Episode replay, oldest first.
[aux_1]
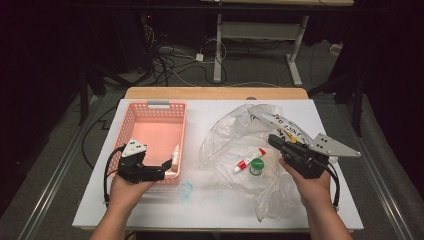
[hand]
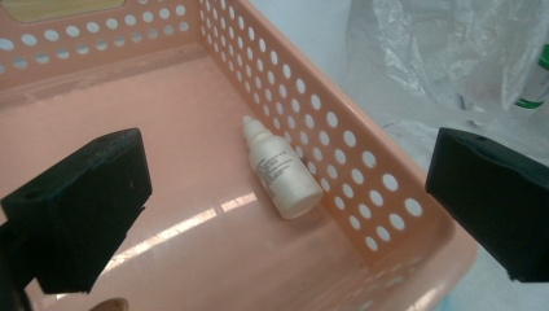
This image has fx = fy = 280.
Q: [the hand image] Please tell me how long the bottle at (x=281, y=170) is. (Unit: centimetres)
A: 8.1
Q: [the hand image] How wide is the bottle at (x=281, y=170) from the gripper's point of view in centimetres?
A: 2.9
